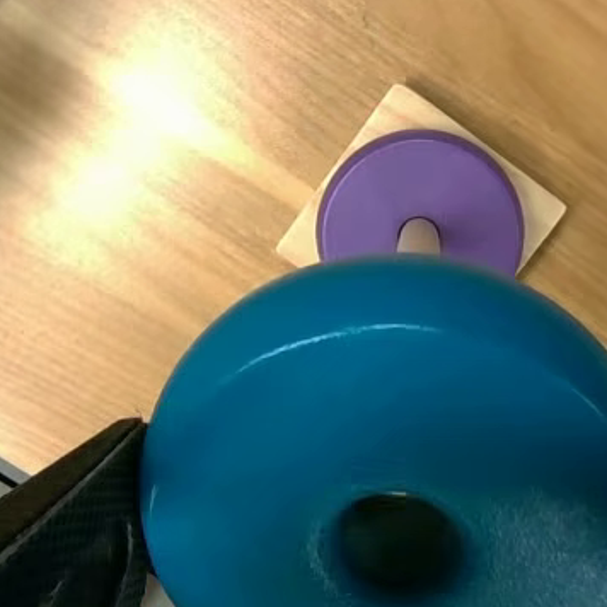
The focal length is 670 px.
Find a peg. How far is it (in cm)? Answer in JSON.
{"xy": [420, 236], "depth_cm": 21.7}
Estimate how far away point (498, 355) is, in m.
0.07
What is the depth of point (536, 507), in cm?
7.8
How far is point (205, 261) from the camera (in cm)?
28.7
